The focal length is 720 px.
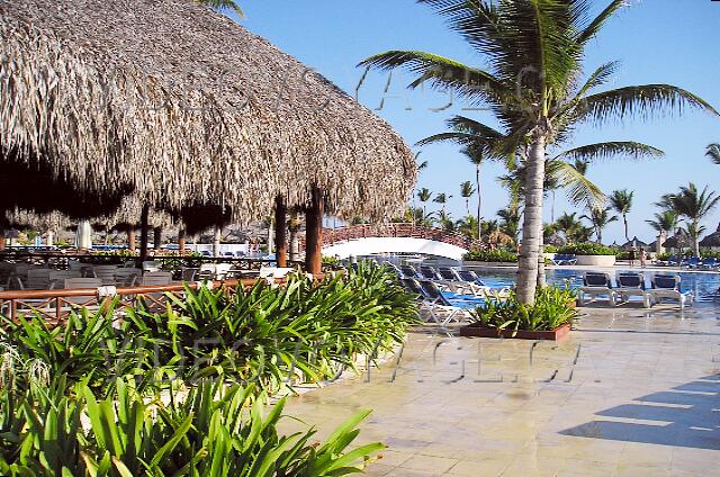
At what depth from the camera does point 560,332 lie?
442 inches

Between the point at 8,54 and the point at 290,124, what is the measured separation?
3722 mm

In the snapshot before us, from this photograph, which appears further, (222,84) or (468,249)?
(468,249)

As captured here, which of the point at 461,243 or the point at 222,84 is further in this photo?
the point at 461,243

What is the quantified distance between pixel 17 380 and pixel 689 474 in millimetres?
4482

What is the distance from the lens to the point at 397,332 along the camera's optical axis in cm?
981

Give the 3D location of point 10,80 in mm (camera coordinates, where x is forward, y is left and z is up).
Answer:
(6426, 3126, 1414)

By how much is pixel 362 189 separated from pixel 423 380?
3.85 m

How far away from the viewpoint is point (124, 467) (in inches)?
123

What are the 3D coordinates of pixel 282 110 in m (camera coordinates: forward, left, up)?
(9.44, 1.01, 1.68)

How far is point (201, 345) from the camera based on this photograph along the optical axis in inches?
261

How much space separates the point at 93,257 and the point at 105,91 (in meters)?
12.3

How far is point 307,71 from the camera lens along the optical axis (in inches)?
477

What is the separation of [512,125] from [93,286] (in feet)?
25.2

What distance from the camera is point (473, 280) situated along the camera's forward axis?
1941cm

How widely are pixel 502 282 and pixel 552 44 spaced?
52.7 ft

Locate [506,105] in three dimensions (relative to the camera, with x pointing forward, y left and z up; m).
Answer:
(12.52, -2.56, 2.32)

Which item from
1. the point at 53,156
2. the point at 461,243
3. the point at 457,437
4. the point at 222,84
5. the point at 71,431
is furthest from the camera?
the point at 461,243

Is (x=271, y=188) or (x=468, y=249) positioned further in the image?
(x=468, y=249)

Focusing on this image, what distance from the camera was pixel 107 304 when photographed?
22.8 ft

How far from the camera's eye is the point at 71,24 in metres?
7.66

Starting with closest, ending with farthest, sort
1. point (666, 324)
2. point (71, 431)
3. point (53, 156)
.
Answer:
point (71, 431) → point (53, 156) → point (666, 324)

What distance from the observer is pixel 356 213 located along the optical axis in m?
11.4
